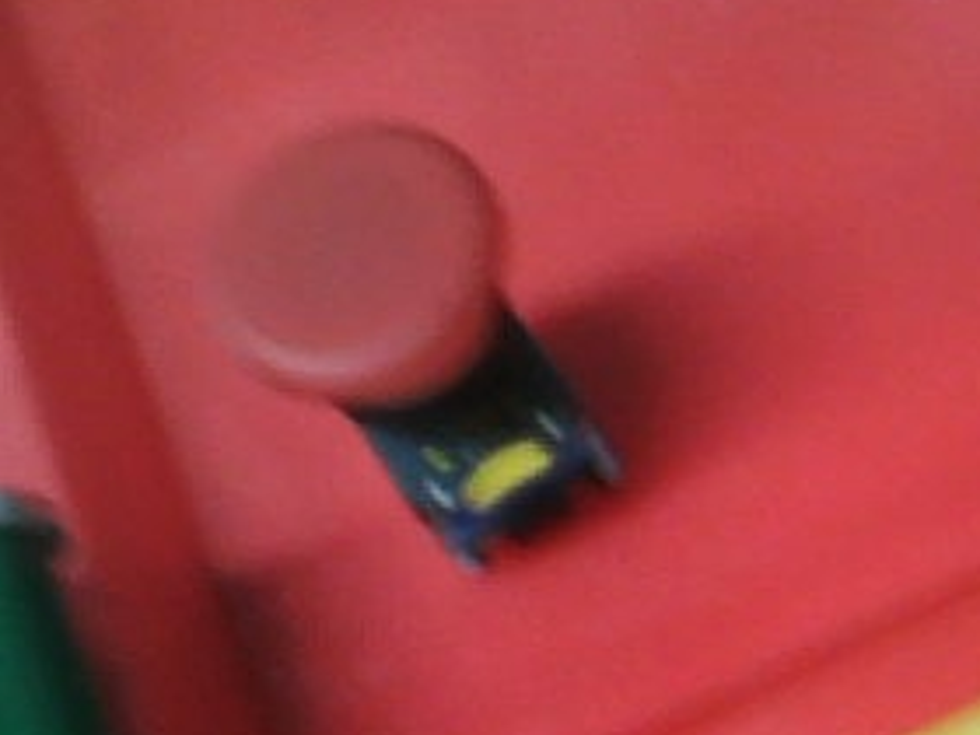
Prompt: Ignore everything else; how wide is the red button at (358,243)? No need to be exact.
Response: 4cm

Prompt: Depth estimate for the red button at (358,243), please. No need to be exact.
Response: 22cm

